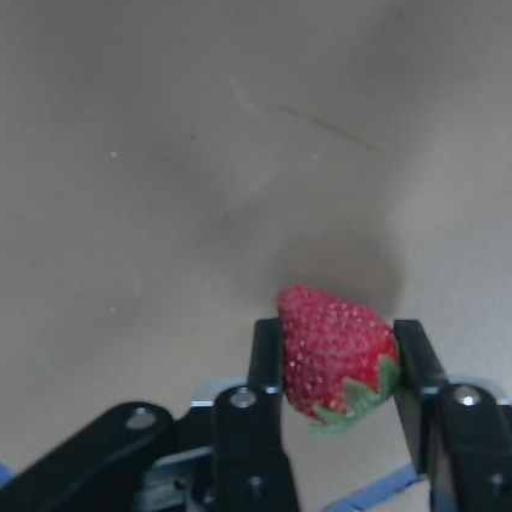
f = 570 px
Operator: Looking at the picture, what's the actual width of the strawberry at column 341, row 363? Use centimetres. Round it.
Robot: 3
